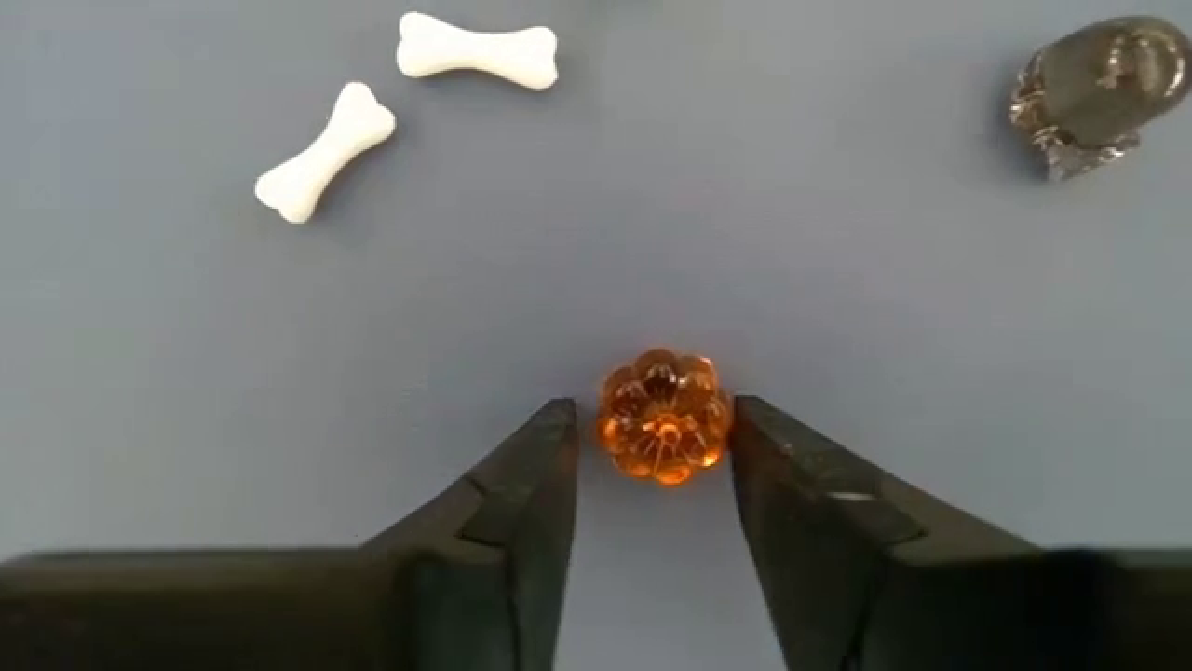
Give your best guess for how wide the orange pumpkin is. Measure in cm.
roughly 2.2cm

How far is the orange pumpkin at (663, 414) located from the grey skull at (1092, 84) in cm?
roughly 8.0cm

